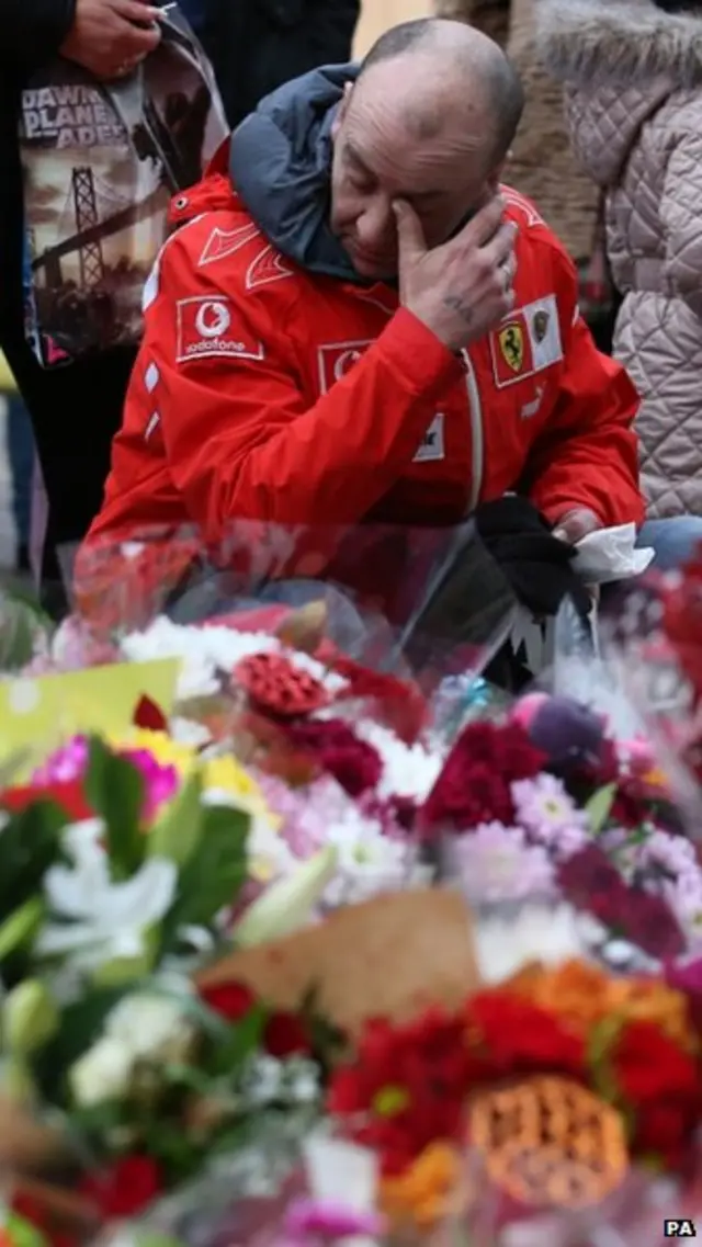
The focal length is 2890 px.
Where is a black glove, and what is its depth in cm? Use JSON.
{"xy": [531, 556], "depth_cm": 273.6}
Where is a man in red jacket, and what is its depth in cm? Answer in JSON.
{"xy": [371, 319], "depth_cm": 284.1}
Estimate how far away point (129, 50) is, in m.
3.23
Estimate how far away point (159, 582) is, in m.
2.22
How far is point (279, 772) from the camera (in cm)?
204.1
